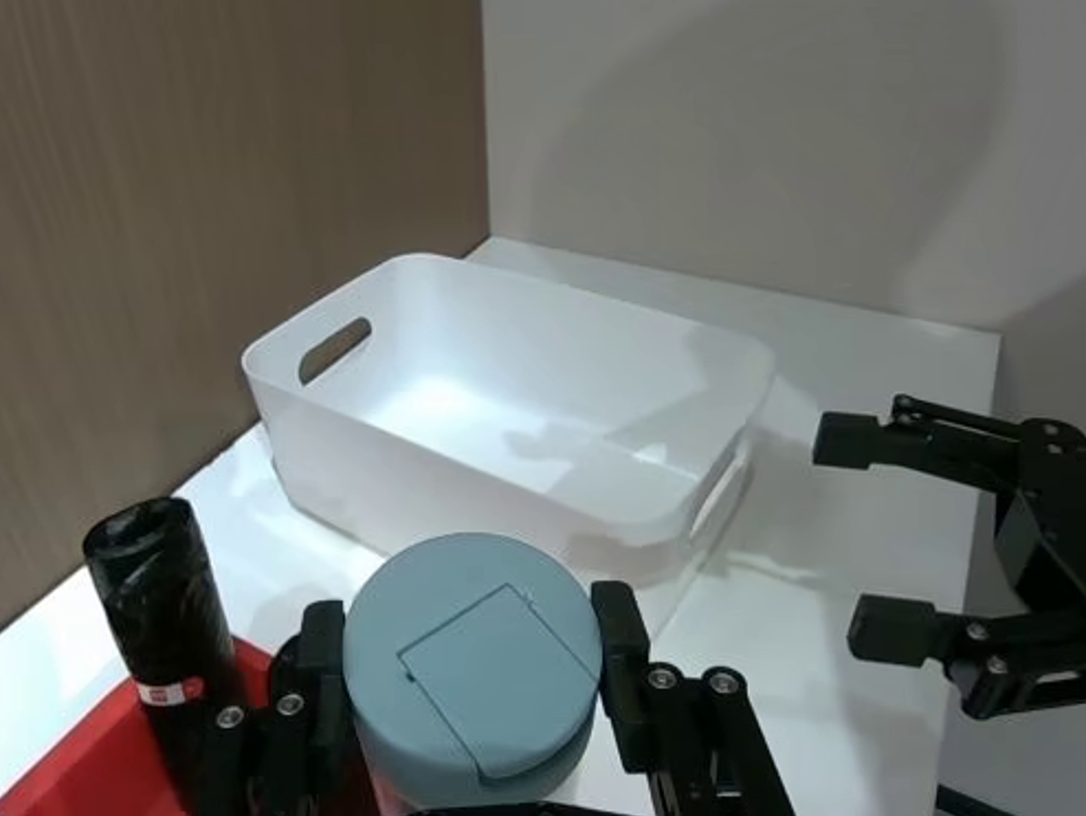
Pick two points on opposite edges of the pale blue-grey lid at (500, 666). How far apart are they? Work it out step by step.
Real size ≈ 4.8 cm
Endpoints: (346, 677), (600, 660)
Size in pixels = √((600 − 346)² + (677 − 660)²) = 255 px
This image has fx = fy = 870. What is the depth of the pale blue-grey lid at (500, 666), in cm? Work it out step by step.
Distance from the camera = focal length × real size ÷ size in pixels = 870 × 4.8 ÷ 255 = 16.4 cm
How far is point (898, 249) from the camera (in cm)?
73.3
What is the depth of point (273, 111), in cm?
63.2
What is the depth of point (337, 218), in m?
0.726
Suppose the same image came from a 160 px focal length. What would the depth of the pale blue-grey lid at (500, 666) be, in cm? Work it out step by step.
Distance from the camera = focal length × real size ÷ size in pixels = 160 × 4.8 ÷ 255 = 3.0 cm
